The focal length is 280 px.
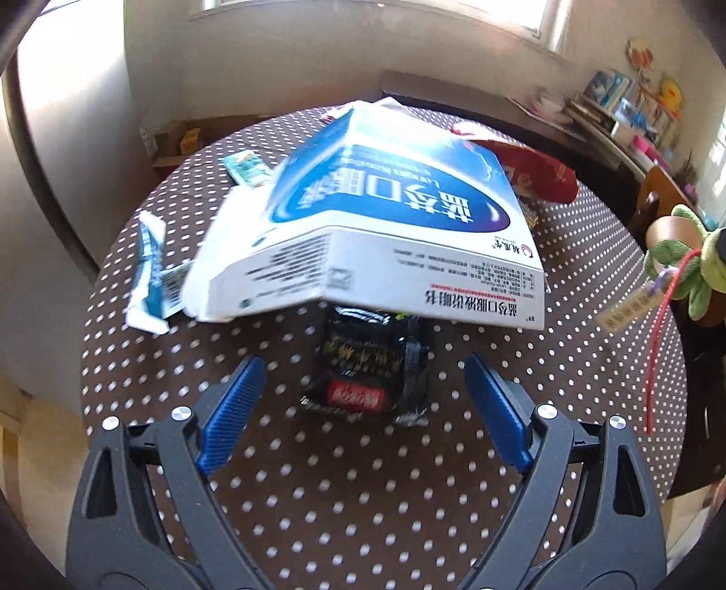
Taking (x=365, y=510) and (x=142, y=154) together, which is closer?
(x=365, y=510)

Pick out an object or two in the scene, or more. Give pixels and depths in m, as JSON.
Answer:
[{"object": "black snack wrapper", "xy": [368, 368], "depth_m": 0.117}, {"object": "blue-and-white medicine box", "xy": [377, 218], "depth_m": 0.098}, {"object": "dotted round table", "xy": [363, 508], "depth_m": 0.086}]

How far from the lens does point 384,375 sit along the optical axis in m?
0.12

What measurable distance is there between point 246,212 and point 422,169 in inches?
3.83

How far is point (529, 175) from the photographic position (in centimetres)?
20.7

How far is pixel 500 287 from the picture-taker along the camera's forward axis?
0.10 meters

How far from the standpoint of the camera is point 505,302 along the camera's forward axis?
0.10 m

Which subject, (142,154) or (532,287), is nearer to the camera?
(532,287)

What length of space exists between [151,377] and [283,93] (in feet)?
3.93

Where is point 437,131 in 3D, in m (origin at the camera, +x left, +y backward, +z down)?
(-0.044, -0.148, -0.090)

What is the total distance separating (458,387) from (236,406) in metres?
0.10

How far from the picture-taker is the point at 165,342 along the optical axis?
11.6 cm

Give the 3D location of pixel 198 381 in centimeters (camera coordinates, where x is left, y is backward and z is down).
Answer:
(7.8, -10.8, 4.7)

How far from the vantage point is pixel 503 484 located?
0.09 meters

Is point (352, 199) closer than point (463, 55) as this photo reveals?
Yes

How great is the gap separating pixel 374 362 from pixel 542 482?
0.09m

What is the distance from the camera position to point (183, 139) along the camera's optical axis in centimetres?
90.1

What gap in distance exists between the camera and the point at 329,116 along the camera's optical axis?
11.45 inches
